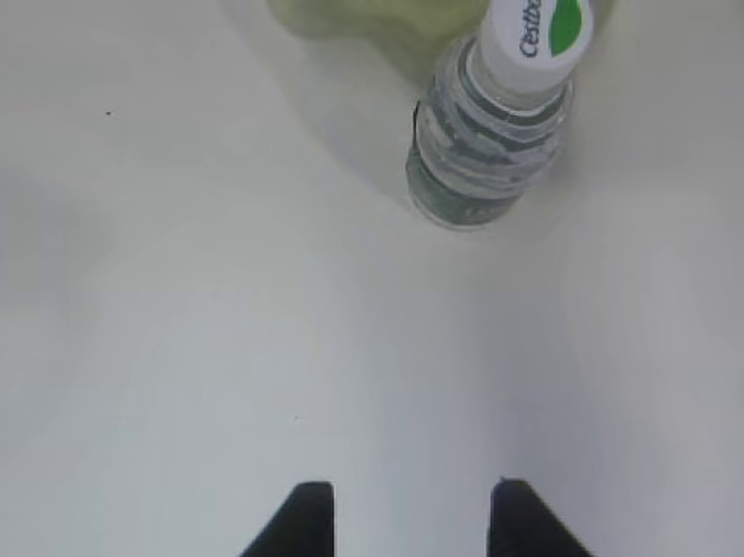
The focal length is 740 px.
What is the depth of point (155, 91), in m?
0.39
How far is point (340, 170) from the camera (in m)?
0.40
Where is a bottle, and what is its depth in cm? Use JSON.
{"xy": [492, 113], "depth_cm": 25.6}
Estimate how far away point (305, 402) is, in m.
0.39
